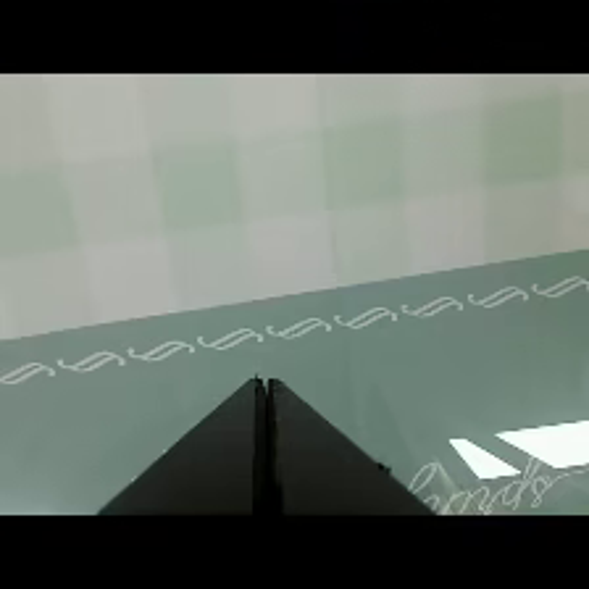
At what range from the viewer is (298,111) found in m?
0.294

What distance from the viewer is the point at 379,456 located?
1.154ft

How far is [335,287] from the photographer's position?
321mm

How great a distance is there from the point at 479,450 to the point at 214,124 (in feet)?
0.753

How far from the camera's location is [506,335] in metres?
0.339

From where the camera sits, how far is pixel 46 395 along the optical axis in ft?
1.049

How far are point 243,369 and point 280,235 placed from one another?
72 mm

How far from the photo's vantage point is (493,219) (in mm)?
320

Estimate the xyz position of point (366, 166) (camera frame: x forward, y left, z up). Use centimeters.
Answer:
(30.5, -4.5, 6.7)

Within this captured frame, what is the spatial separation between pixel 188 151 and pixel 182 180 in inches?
0.53

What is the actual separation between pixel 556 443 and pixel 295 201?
207 mm

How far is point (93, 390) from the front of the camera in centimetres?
32.1

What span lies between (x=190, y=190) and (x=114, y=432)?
0.132 metres

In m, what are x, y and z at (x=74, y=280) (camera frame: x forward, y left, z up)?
(0.304, 0.096, 0.012)

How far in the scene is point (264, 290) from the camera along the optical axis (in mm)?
317

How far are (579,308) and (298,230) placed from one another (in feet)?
0.525

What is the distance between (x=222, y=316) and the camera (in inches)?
12.53

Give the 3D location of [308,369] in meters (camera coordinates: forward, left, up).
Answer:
(0.332, -0.018, -0.034)
